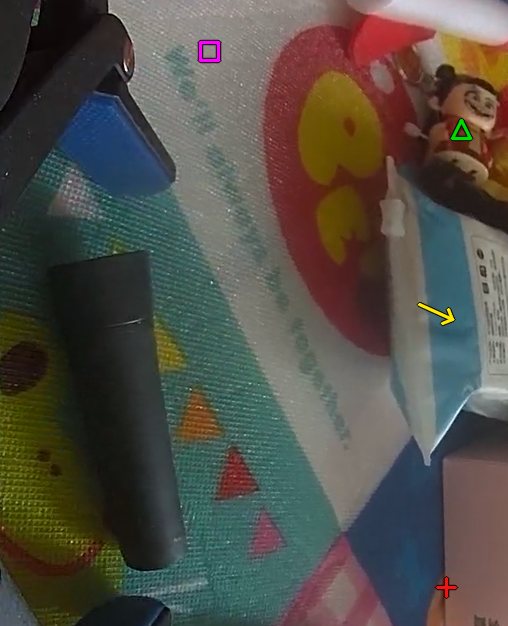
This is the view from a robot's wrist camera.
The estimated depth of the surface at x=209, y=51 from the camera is 7.0 in.
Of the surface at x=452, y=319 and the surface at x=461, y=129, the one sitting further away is the surface at x=461, y=129.
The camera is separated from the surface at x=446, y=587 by 10.2 in.
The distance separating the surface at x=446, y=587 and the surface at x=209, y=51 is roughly 9.5 in.
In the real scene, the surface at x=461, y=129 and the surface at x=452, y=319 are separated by 3.8 in, point to point.
